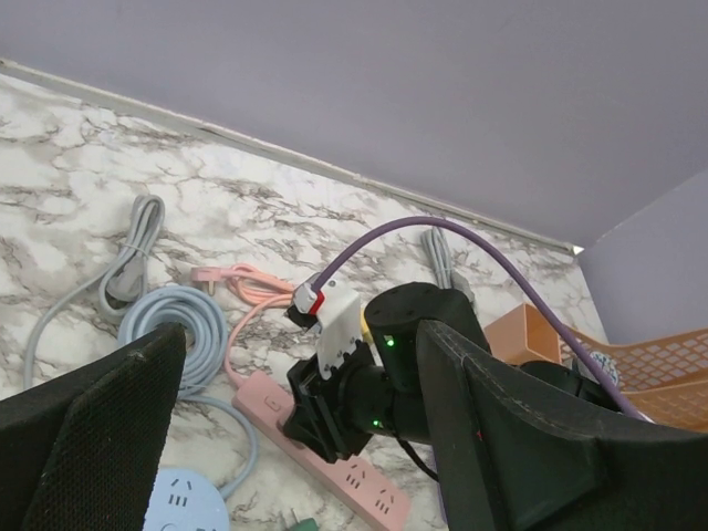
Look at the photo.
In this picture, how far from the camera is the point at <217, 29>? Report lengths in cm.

Approximately 61.5 cm.

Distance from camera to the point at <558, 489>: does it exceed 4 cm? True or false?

True.

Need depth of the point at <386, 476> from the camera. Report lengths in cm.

Approximately 56.5 cm.

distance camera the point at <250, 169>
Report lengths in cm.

Approximately 72.0 cm.

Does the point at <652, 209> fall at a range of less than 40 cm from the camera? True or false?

False.

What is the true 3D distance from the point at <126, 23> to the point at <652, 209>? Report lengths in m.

Approximately 0.976 m.

